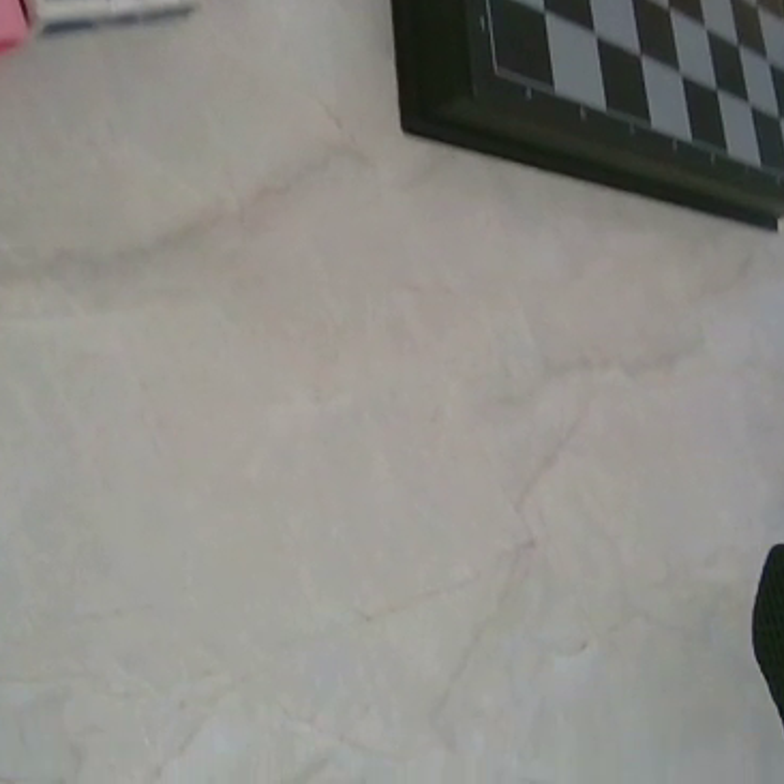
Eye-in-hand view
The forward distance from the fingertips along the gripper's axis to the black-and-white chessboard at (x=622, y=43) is 36.9 cm.
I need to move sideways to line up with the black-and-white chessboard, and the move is 14.6 cm right.
